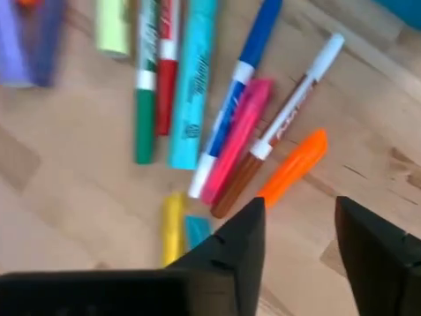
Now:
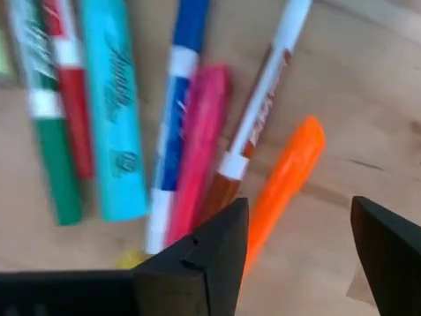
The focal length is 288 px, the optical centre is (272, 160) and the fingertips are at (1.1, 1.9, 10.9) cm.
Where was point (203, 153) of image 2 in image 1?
[242, 136]
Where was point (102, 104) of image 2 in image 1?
[186, 89]
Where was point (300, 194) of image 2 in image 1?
[301, 180]
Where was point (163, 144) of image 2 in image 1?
[217, 124]
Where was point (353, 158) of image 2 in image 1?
[345, 164]
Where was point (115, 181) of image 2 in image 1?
[181, 141]
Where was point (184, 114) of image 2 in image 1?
[236, 107]
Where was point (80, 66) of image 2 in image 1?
[176, 60]
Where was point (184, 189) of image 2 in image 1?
[224, 158]
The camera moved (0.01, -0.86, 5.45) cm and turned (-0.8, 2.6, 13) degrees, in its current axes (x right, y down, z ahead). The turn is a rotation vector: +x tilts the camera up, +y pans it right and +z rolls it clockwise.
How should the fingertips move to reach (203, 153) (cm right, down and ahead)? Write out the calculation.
Match in image 1: (242, 136)
Lens distortion: small
Corrected for the turn = (242, 136) rotated by (0.8, -2.6, -13) degrees = (224, 141)
Shift in x = 224 − 203 = 21 px
Pixels from centre = 224 − 272 = -48 px
Depth = (focal length × move right − pixels from centre × move ahead) ÷ shift = (288 × 0.01 − (-48) × 5.45) ÷ 21 = (2.88 − (-261.6)) ÷ 21 = 264.48 ÷ 21 = 12.6 cm
Right of the camera = (x − centre x) × depth ÷ focal length = (203 − 272) × 12.6 ÷ 288 = -3.0 cm
Down from the camera = (y − centre y) × depth ÷ focal length = (153 − 160) × 12.6 ÷ 288 = -0.3 cm
From the fingertips = (right, down, depth) − fingertips = (-3.0, -0.3, 12.6) − (1.1, 1.9, 10.9) = (-4.1, -2.2, 1.7) cm
Between the fingers? no
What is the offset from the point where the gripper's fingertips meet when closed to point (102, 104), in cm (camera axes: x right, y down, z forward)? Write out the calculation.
Match in image 1: (186, 89)
Lens distortion: small
Corrected for the turn = (186, 89) rotated by (0.8, -2.6, -13) degrees = (157, 107)
Shift in x = 157 − 102 = 55 px
Pixels from centre = 157 − 272 = -115 px
Depth = (focal length × move right − pixels from centre × move ahead) ÷ shift = (288 × 0.01 − (-115) × 5.45) ÷ 55 = (2.88 − (-626.75)) ÷ 55 = 629.63 ÷ 55 = 11.4 cm
Right of the camera = (x − centre x) × depth ÷ focal length = (102 − 272) × 11.4 ÷ 288 = -6.7 cm
Down from the camera = (y − centre y) × depth ÷ focal length = (104 − 160) × 11.4 ÷ 288 = -2.2 cm
From the fingertips = (right, down, depth) − fingertips = (-6.7, -2.2, 11.4) − (1.1, 1.9, 10.9) = (-7.8, -4.1, 0.5) cm
Between the fingers? no
